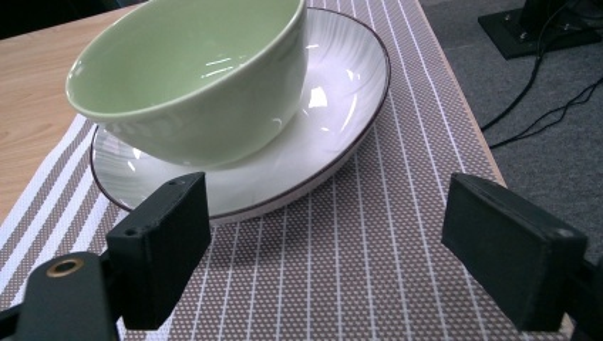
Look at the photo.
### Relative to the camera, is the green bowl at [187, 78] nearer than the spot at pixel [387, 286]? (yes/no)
No.

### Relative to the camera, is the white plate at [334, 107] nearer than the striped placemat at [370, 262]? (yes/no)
No.

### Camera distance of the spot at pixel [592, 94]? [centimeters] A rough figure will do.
Maybe 95 centimeters.

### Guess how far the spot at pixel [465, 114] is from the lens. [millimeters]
The camera is 171 millimeters from the spot at pixel [465, 114].

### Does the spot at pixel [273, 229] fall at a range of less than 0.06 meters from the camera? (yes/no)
No.

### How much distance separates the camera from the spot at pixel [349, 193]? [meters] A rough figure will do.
Close to 0.16 meters.

